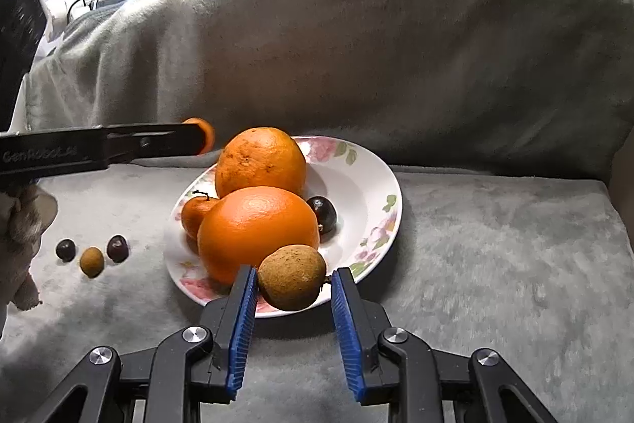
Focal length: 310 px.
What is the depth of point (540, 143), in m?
0.204
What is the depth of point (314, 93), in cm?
26.0
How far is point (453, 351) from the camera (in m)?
0.143
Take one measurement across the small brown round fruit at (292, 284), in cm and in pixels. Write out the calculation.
Actual size ≈ 2.6 cm
Edge pixels: (289, 245), (295, 310)
Size in the image = √((295 − 289)² + (310 − 245)²) = 65 px
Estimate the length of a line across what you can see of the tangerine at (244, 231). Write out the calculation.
Actual size ≈ 7.2 cm
Edge pixels: (198, 251), (308, 205)
Size in the image = √((308 − 198)² + (251 − 205)²) = 119 px
